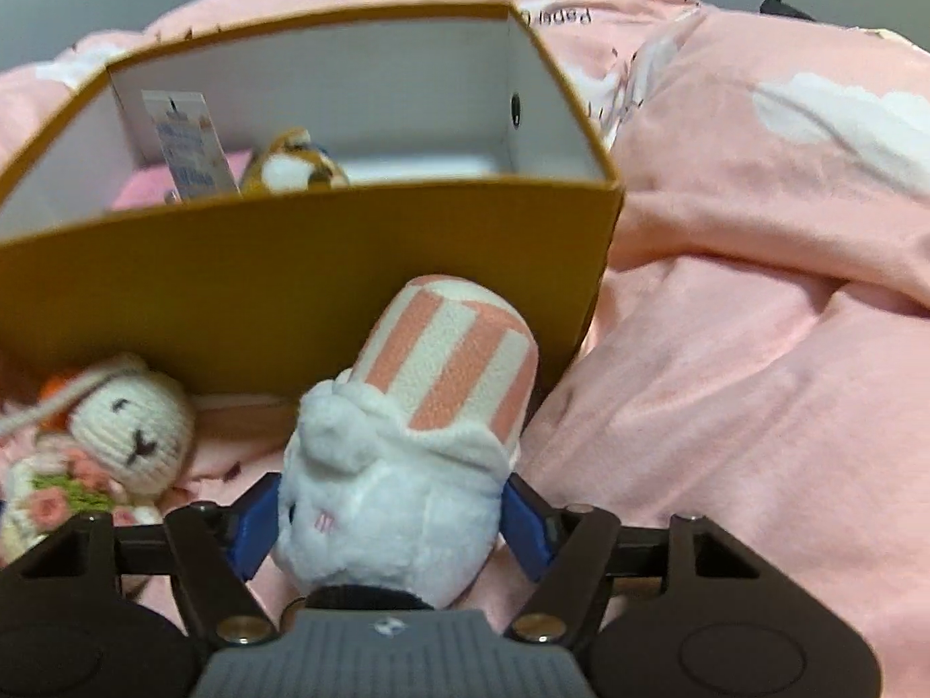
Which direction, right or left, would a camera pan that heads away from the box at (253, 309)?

right

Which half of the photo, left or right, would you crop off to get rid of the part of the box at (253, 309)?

left

